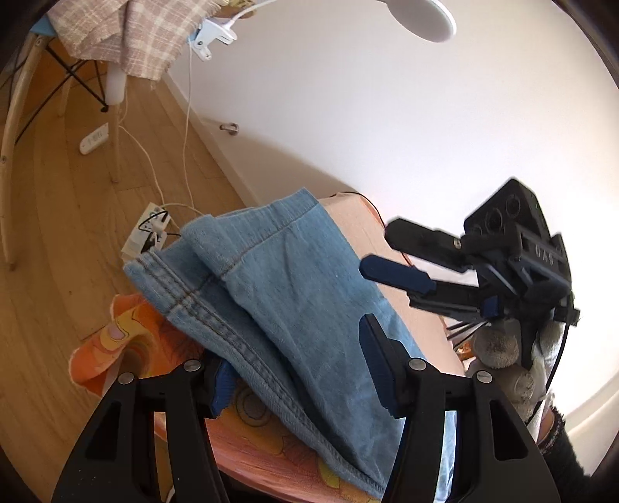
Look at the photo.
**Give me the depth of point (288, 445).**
around 0.107 metres

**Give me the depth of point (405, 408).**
around 0.062 metres

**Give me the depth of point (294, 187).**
around 0.737 metres

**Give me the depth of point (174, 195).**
around 0.580 metres

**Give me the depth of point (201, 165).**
around 0.732 metres

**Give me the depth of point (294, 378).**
around 0.125 metres

